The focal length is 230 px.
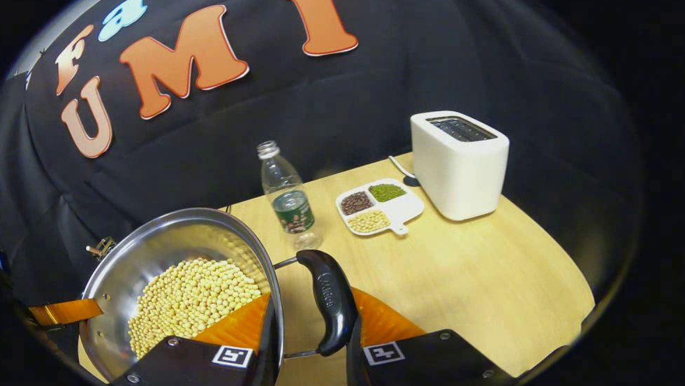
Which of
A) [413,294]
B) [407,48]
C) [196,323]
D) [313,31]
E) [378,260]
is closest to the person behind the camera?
[196,323]

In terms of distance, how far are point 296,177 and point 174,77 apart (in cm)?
45.8

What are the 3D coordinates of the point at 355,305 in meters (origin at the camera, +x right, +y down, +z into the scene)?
(0.009, 0.067, 0.104)

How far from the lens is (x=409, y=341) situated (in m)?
0.07

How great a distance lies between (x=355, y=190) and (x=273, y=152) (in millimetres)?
243

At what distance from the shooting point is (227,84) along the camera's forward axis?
1.402 ft

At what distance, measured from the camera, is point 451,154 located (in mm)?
295

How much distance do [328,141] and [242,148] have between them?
0.772 feet

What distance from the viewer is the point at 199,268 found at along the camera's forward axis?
182 millimetres

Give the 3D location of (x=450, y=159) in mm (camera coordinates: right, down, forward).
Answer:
(163, -55, 301)

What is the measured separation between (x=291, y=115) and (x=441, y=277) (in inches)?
20.31

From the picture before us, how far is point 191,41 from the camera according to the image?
325 millimetres

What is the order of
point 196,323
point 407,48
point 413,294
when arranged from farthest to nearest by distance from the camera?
point 407,48
point 413,294
point 196,323

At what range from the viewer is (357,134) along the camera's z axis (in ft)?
1.99

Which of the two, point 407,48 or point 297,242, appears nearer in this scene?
point 297,242

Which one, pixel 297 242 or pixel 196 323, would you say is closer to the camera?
pixel 196 323

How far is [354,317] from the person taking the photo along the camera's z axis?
9.6cm

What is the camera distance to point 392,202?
42.5cm

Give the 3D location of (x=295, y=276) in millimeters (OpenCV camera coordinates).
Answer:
(-71, 153, 330)

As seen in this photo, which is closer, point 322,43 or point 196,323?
point 196,323

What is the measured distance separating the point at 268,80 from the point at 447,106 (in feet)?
1.78

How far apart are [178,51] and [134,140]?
31.8 centimetres

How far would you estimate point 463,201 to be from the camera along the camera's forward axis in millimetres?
326
